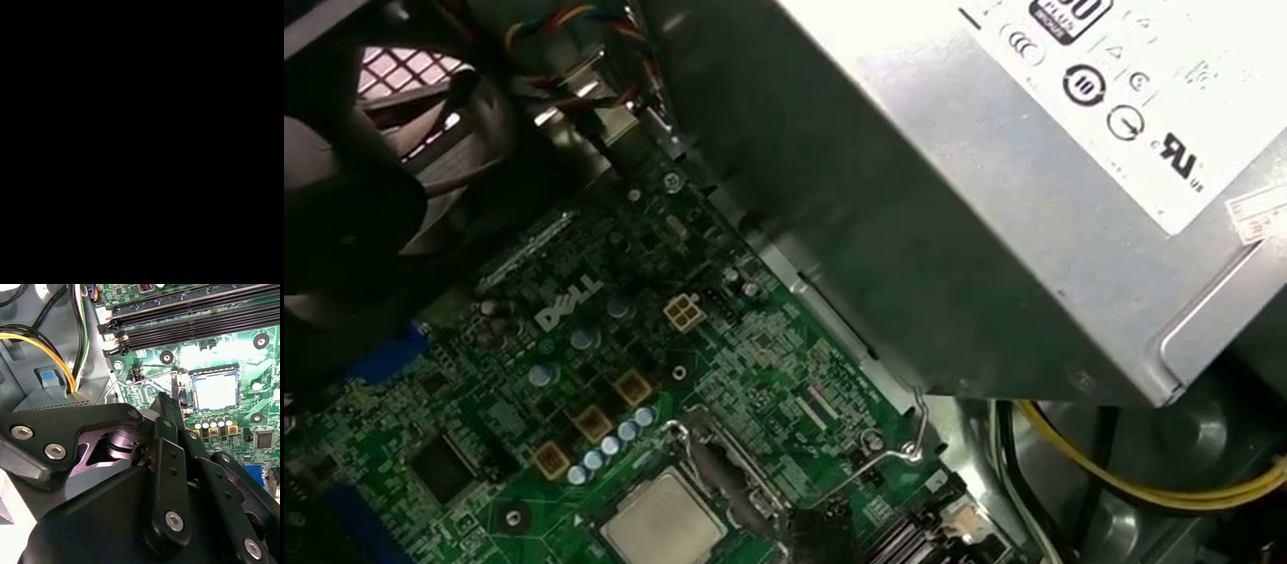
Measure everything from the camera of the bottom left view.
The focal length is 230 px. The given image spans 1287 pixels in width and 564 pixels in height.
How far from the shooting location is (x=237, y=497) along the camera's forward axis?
85mm

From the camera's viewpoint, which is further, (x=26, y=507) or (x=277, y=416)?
(x=277, y=416)

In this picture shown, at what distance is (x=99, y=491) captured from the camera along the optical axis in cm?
7.0

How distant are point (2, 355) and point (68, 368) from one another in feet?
0.291

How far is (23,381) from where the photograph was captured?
242 millimetres

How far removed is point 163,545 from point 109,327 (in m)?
0.153

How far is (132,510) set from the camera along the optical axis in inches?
2.71

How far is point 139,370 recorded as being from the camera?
199 mm

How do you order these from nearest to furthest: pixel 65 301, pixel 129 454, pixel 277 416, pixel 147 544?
pixel 147 544, pixel 129 454, pixel 65 301, pixel 277 416

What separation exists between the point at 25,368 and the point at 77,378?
65 mm

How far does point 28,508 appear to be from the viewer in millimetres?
64

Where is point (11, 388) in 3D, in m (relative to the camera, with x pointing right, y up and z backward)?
(-0.130, 0.036, -0.237)

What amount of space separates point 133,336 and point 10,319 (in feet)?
0.373

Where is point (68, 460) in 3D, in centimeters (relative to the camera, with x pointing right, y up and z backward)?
(-2.2, -1.1, -7.2)

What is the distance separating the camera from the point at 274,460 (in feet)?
0.816

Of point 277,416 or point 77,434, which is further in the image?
point 277,416

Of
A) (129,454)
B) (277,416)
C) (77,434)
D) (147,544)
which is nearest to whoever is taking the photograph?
(147,544)

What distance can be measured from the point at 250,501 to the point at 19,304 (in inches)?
8.86

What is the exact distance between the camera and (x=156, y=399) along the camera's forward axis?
160 mm

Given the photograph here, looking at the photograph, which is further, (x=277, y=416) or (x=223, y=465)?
(x=277, y=416)

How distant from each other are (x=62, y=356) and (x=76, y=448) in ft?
0.545

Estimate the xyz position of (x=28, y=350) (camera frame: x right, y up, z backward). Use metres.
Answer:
(-0.106, 0.069, -0.221)

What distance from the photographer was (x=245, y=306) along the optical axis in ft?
0.532
